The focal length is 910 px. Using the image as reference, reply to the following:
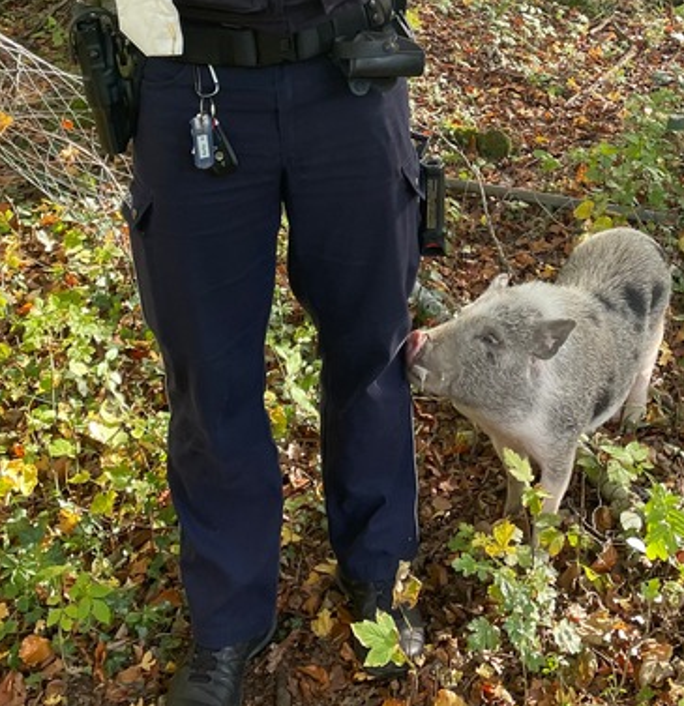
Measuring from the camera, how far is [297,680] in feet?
11.2

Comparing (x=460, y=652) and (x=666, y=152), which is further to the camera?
(x=666, y=152)

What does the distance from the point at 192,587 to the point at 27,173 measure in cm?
307

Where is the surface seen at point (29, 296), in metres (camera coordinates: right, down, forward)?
(-1.63, -0.31, 5.02)

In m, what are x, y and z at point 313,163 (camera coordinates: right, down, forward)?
(-0.08, -0.55, 2.66)

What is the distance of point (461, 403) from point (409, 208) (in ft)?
2.63

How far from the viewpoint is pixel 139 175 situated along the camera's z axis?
8.92 feet

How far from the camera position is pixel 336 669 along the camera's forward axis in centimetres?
342

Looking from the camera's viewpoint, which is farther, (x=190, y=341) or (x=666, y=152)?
(x=666, y=152)

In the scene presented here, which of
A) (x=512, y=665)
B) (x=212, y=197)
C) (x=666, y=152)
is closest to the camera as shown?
(x=212, y=197)

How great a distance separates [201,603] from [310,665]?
1.68ft

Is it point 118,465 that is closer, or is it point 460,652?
point 460,652

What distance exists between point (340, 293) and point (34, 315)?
7.49 feet

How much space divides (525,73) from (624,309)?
3.56 metres

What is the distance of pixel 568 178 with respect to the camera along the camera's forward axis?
18.0 ft

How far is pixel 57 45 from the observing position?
6.98 metres

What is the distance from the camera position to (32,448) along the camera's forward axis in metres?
4.24

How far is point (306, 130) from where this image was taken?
2621mm

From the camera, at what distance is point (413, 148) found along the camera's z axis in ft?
9.61

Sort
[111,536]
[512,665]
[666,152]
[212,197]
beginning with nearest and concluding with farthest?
[212,197]
[512,665]
[111,536]
[666,152]

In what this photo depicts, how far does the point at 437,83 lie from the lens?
257 inches

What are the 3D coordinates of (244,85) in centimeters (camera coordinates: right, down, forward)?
(-27, -75, 256)

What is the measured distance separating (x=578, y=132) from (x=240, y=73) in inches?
157
